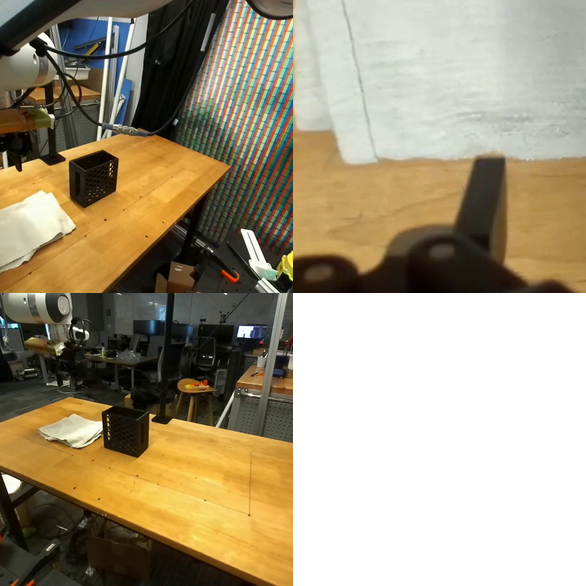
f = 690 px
[request] What depth would a depth sensor at the camera report for the spot at pixel (355,25)? Answer in a sentence.
[reply] The depth is 11.7 inches.
[request] Say which is nearer to the lens: the spot at pixel (403,129) or the spot at pixel (500,210). Tell me briefly.
[reply] Closer: the spot at pixel (500,210)
[request] Taking 30 inches as the threshold, is the spot at pixel (555,194) beyond it from the camera?
[reply] No
[request] What depth does the camera see the spot at pixel (438,63) at? Tell me briefly.
[reply] 11.8 inches, roughly.
[request] Is the spot at pixel (449,145) less than 6 inches away from where the picture was taken?
[reply] No
[request] What's the z-distance of the spot at pixel (410,87) from the camera? Tell me briefly.
[reply] Close to 12.0 inches.
